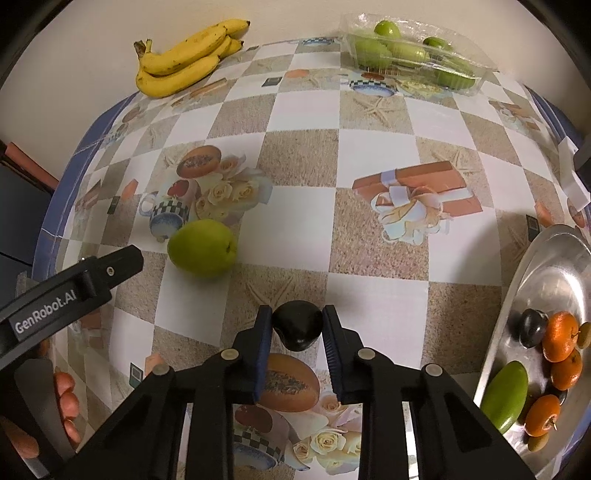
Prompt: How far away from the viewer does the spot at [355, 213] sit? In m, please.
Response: 0.145m

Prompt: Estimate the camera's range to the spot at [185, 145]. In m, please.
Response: 0.202m

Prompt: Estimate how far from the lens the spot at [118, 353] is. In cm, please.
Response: 15.2cm

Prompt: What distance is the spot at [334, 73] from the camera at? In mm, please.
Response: 194mm

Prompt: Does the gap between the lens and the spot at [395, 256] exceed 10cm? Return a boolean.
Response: true

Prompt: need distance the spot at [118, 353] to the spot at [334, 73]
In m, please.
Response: 0.372m

